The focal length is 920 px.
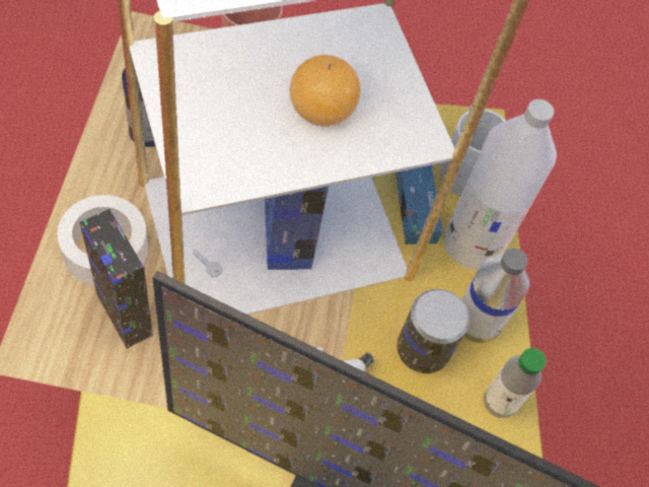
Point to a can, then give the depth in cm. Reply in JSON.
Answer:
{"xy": [432, 331], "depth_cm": 112.3}

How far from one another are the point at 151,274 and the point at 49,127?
0.963 meters

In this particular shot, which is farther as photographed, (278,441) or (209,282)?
(209,282)

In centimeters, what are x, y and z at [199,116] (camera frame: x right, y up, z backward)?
(-13.7, 14.0, -101.7)

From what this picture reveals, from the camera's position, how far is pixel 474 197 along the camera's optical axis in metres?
1.180

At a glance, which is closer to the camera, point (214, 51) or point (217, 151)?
point (217, 151)

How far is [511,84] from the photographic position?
228.5 centimetres

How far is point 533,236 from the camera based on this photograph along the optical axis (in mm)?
2071

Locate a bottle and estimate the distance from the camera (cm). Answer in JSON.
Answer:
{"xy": [495, 294], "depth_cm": 113.4}

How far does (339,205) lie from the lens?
1.321m

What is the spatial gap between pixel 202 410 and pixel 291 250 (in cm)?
28.3

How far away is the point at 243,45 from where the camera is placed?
42.25 inches

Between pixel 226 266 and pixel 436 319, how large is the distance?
11.92 inches

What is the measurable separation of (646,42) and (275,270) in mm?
1575

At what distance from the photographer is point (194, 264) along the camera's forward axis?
1250mm

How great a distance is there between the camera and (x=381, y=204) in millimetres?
1330

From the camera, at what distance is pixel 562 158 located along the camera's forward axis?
2.189 m

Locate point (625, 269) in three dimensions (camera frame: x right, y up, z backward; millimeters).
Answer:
(674, -58, -2055)
